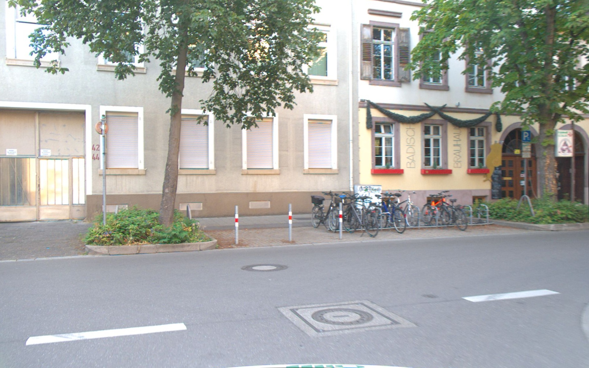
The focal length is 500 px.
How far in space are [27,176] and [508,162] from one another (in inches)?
804

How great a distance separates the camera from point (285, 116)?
19.5m

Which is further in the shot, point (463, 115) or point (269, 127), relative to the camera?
point (463, 115)

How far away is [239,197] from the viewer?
18785 mm

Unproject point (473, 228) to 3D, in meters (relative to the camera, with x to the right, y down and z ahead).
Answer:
(5.43, 1.43, 15.49)

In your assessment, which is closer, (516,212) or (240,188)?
(516,212)

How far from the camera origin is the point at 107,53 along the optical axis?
35.4ft

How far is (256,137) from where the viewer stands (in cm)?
1923

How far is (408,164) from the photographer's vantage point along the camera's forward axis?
70.2 feet

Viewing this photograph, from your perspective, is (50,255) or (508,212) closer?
(50,255)

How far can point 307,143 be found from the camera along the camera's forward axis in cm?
1980

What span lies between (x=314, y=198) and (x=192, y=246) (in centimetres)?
877

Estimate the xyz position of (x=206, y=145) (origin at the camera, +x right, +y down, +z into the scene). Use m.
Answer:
(-3.47, -1.26, 18.55)

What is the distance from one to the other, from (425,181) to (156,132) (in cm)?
1149

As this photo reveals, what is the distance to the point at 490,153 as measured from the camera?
22849 mm

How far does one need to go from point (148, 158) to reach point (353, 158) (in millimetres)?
8068

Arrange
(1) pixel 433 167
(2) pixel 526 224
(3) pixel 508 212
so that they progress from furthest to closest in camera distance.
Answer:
(1) pixel 433 167 → (3) pixel 508 212 → (2) pixel 526 224

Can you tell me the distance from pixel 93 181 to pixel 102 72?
3.62 meters

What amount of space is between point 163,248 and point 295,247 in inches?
120

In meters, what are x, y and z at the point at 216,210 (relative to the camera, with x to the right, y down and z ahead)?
(-3.10, 1.06, 18.45)

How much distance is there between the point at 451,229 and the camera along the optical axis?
15468 millimetres

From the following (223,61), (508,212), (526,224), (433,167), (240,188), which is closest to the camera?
(223,61)

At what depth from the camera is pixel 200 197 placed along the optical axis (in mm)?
18272
